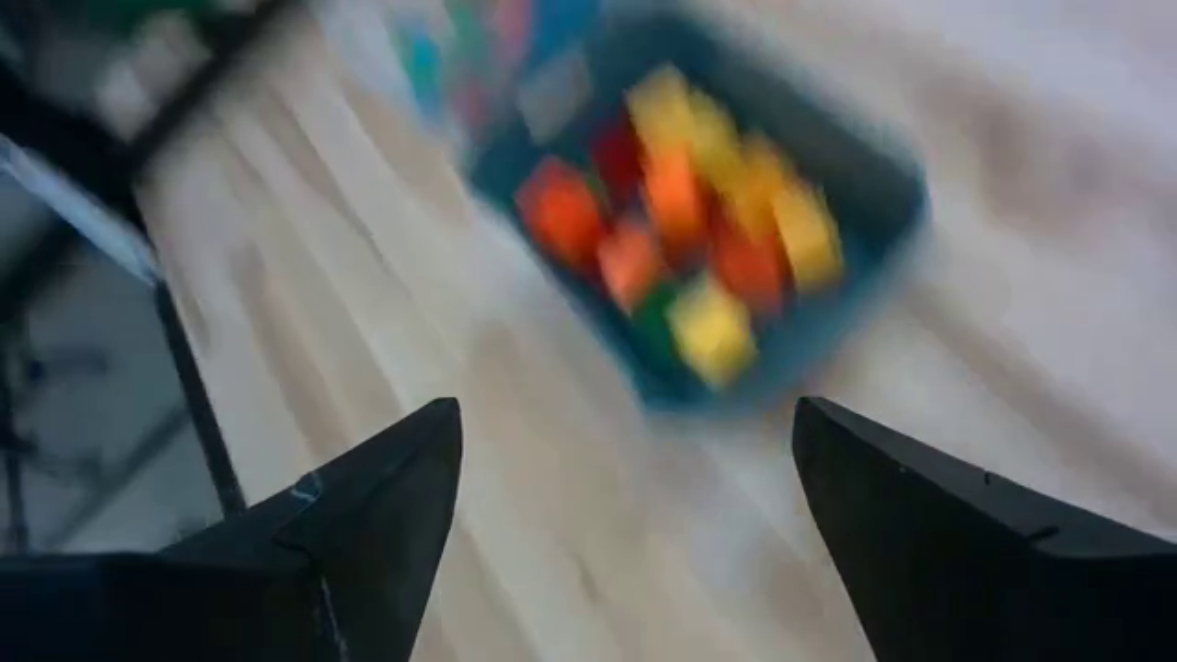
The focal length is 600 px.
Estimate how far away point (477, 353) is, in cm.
37.9
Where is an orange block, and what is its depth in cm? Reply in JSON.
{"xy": [628, 254], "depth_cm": 31.6}
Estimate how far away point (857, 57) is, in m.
0.329
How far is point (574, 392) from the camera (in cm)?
34.4
